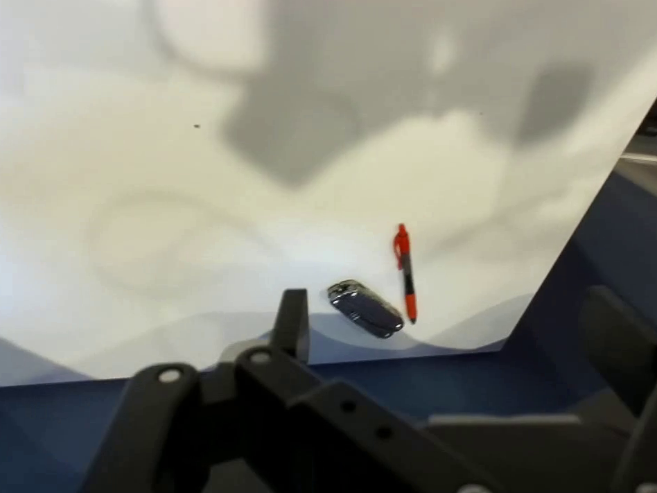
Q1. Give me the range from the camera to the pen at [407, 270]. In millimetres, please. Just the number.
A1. 478

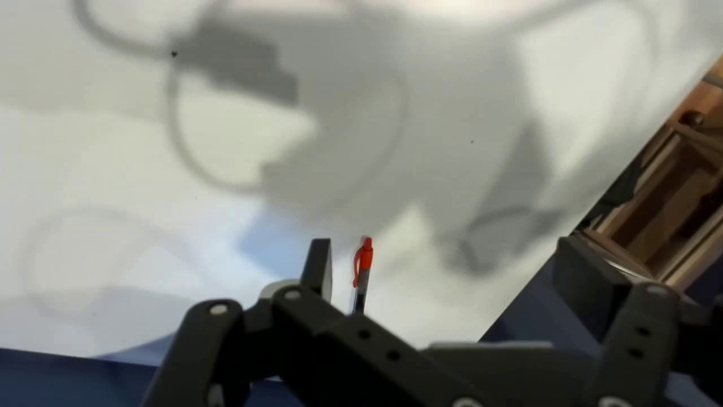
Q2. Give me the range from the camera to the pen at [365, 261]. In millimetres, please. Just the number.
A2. 356

